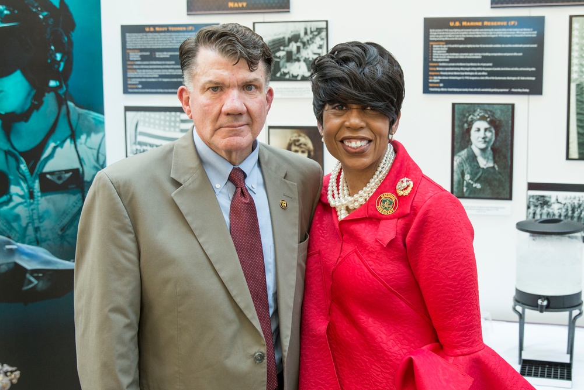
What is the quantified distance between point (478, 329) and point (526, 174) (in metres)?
2.03

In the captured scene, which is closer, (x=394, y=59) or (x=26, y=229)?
(x=394, y=59)

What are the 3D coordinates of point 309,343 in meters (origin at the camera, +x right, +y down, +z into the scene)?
(0.07, 0.55, 2.14)

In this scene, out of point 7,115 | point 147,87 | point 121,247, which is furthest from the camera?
point 147,87

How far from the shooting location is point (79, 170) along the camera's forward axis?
3513 mm

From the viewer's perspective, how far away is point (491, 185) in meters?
3.68

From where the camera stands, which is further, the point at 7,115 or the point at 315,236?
the point at 7,115

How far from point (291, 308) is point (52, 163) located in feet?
6.56

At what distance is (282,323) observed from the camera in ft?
6.79

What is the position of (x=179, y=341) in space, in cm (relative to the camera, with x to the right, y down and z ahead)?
(-38, 49, 195)

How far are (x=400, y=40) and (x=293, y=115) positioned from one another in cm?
86

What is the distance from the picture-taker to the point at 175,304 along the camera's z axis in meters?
1.93

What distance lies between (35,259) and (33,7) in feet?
4.74

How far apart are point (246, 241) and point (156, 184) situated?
0.37 metres

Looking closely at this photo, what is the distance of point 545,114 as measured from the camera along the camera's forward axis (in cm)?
358

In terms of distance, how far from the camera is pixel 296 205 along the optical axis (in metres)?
2.23

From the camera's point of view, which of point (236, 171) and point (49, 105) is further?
point (49, 105)

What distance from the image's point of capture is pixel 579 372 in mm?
3219

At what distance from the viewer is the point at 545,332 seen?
12.0ft

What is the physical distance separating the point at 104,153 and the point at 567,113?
288 cm

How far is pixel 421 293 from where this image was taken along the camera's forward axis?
1940mm

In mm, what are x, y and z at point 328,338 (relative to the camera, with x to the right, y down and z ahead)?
(133, 527, 2117)

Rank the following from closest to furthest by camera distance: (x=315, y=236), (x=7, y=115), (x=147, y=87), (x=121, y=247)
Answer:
(x=121, y=247), (x=315, y=236), (x=7, y=115), (x=147, y=87)
